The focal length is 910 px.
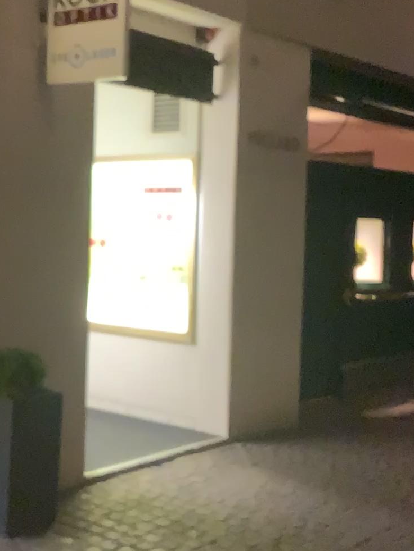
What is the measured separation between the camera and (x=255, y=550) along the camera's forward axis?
15.0 ft

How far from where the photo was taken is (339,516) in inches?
200

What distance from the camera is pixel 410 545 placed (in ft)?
15.5

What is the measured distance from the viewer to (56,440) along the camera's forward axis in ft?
16.3

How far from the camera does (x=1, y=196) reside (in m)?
4.85
